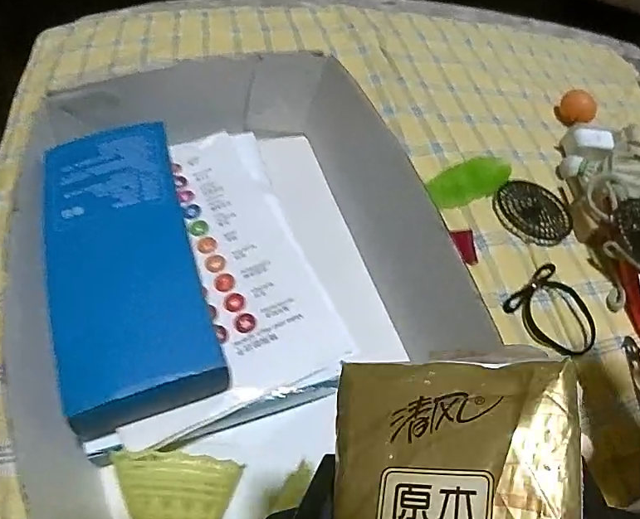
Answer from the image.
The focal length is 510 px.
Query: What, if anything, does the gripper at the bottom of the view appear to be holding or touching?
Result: It appears to be holding a shiny gold packet with Chinese characters on it.
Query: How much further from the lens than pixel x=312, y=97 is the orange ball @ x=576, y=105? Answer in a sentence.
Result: How much farther the orange ball @ x=576, y=105 is than pixel x=312, y=97 from the camera: 9.8 centimeters.
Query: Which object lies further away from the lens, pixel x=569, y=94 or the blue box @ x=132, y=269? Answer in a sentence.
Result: From the camera's viewpoint, the farther of pixel x=569, y=94 and the blue box @ x=132, y=269 is pixel x=569, y=94.
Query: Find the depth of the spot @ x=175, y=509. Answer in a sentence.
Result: The distance between the lens and the spot @ x=175, y=509 is 19.0 centimeters.
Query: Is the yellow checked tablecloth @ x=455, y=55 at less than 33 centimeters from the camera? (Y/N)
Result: N
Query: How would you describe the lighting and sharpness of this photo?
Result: Dim at the edges, slightly soft and grainy
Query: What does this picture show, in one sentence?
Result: A gold packet with Chinese writing is in front of an open grey-white box containing a blue box and printed papers, on a yellow checked tablecloth with small items such as an orange ball and a black hair-tie-like loop to the right.
